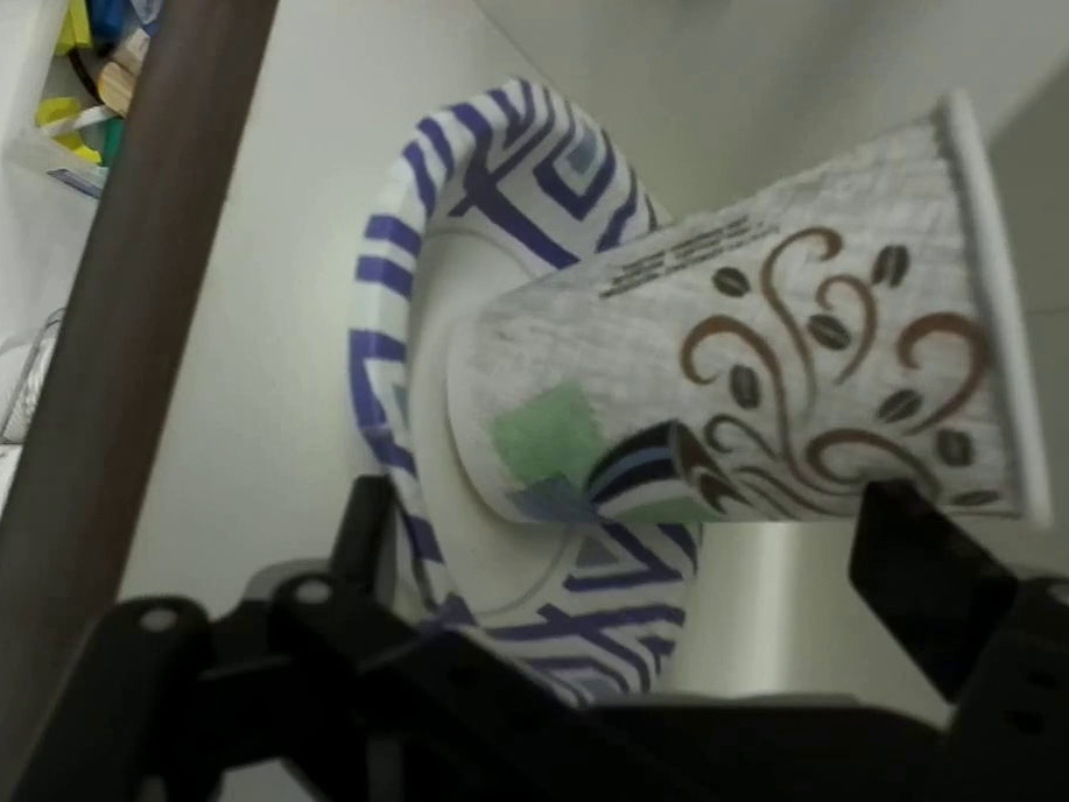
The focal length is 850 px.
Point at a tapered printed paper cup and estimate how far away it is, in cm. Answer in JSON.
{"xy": [771, 359], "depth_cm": 15.5}
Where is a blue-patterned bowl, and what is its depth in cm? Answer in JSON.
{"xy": [512, 176], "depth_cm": 21.7}
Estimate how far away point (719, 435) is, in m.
0.167
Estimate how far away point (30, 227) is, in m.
0.795
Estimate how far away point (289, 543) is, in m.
0.177
